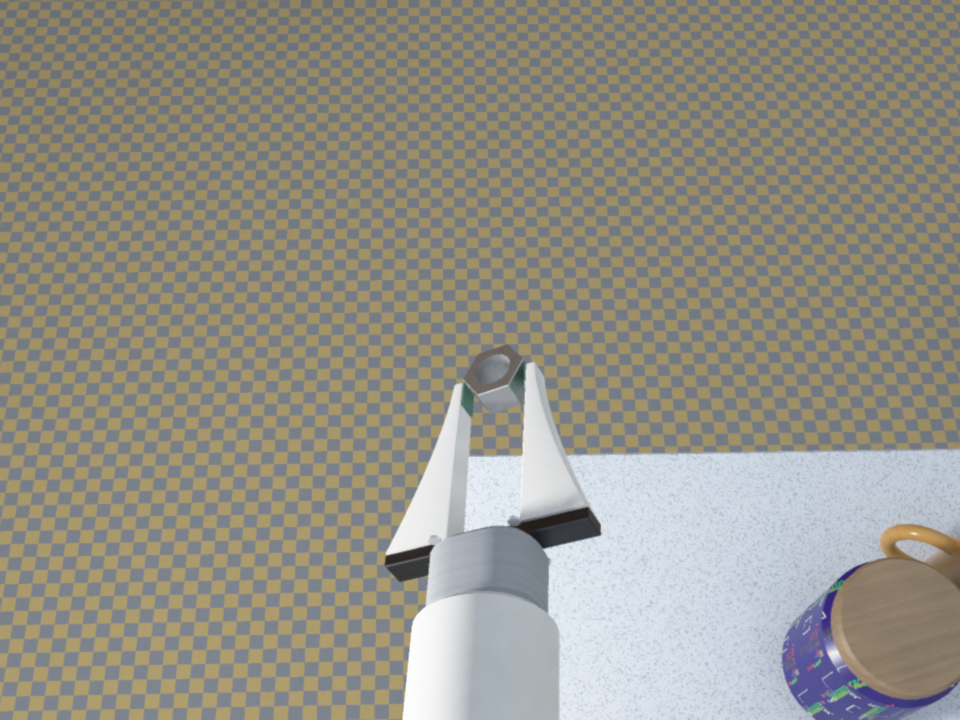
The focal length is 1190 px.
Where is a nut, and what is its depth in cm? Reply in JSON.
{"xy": [490, 371], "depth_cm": 53.4}
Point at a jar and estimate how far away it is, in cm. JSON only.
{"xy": [876, 643], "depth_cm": 65.1}
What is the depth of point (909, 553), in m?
0.796
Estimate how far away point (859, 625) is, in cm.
65.5
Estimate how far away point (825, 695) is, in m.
0.701
